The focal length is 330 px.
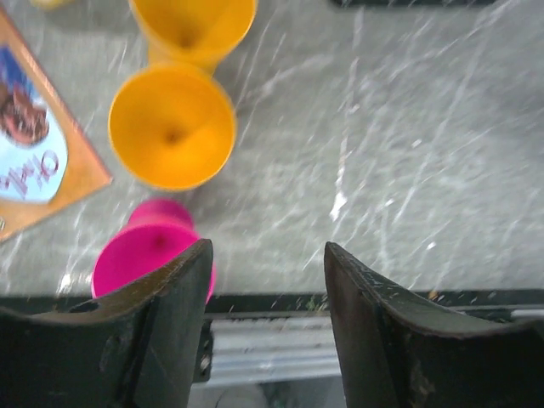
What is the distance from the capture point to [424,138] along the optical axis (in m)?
0.481

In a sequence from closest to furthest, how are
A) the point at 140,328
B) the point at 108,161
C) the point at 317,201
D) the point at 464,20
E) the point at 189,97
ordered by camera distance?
the point at 140,328
the point at 189,97
the point at 108,161
the point at 317,201
the point at 464,20

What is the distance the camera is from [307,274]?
45.5 cm

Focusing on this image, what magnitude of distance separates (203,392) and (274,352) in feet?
0.347

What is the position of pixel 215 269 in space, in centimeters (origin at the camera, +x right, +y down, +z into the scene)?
(-6.9, 7.9, 41.6)

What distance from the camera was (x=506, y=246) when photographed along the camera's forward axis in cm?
55.9

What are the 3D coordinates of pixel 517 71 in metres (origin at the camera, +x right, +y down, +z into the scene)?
(0.386, -0.211, 0.516)

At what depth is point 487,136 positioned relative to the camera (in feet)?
1.690

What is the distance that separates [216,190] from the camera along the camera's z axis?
403 mm

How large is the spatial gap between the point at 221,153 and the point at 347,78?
0.262 meters

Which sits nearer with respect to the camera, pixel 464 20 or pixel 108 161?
pixel 108 161

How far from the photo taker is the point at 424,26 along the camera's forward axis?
457mm

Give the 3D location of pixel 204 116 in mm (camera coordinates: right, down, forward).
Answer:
(-54, -72, 268)

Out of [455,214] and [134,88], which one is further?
[455,214]

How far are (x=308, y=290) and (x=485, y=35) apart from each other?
1.503ft

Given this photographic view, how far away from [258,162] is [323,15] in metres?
0.201

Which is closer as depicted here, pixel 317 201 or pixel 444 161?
pixel 317 201

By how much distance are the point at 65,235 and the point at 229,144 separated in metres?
0.244

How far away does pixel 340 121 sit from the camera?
1.439 feet

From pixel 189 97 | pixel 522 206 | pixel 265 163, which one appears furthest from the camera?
pixel 522 206

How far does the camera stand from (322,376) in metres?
0.483

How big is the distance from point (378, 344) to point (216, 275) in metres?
0.357

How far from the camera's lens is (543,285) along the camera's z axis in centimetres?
60.0
